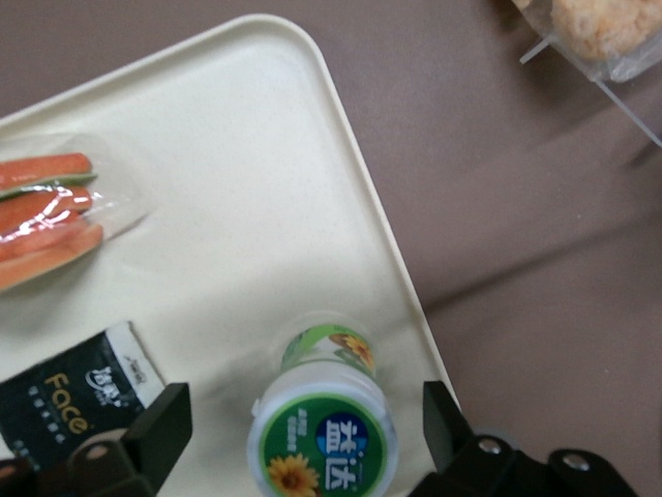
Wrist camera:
How far does the black packet at pixel (x=72, y=400) sit from the spot at (x=594, y=301)? A rough figure will do. Reply in plain English.
Answer: Around 11 inches, point to point.
